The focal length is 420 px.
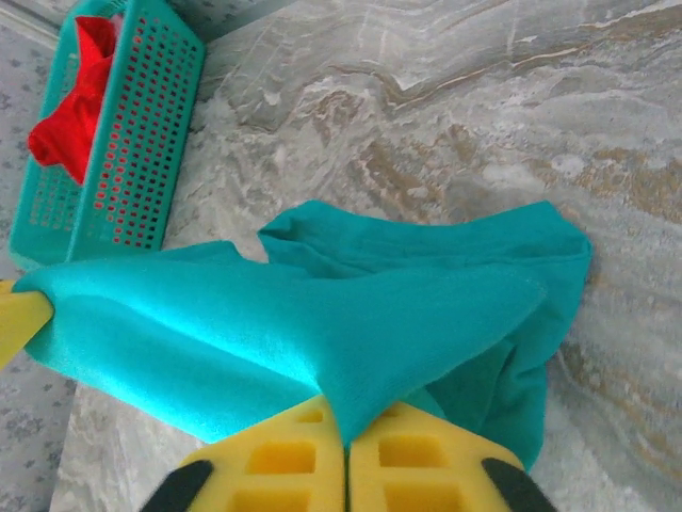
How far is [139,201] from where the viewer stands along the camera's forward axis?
46.3cm

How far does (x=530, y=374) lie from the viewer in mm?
210

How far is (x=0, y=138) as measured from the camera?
57.9 cm

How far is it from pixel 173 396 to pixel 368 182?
21.8cm

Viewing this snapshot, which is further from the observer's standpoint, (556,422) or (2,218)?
(2,218)

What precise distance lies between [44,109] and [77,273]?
509 millimetres

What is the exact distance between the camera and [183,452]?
407 millimetres

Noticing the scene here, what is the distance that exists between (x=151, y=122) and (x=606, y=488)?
501 mm

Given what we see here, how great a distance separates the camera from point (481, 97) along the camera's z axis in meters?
0.269

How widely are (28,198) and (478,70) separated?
602 millimetres

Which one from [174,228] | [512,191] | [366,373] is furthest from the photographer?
[174,228]

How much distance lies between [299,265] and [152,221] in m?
0.265

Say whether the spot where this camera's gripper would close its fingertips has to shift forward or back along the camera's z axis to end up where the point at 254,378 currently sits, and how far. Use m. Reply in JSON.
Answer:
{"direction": "forward", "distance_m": 0.037}

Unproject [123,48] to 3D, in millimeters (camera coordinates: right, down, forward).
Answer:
(-221, -209, 414)

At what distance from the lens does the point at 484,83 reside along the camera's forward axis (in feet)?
0.882

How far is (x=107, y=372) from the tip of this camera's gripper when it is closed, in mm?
122

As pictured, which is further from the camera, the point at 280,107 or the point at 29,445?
the point at 29,445

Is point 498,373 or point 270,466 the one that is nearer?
point 270,466

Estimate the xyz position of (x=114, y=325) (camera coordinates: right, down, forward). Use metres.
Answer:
(-0.099, 0.030, 0.179)

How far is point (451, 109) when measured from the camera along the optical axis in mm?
281

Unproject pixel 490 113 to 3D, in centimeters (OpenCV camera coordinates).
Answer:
(9.4, -9.1, 26.3)

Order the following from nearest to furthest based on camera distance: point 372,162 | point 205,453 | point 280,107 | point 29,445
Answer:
point 205,453
point 372,162
point 280,107
point 29,445

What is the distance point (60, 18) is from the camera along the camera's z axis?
1.920 ft

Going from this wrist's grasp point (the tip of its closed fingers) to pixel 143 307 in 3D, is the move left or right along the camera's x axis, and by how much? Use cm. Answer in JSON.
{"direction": "left", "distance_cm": 8.4}

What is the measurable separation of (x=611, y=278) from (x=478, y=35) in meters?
0.180

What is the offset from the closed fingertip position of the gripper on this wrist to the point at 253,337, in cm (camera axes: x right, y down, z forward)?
(-2.9, -1.0, 3.9)

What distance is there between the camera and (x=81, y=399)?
0.583 m
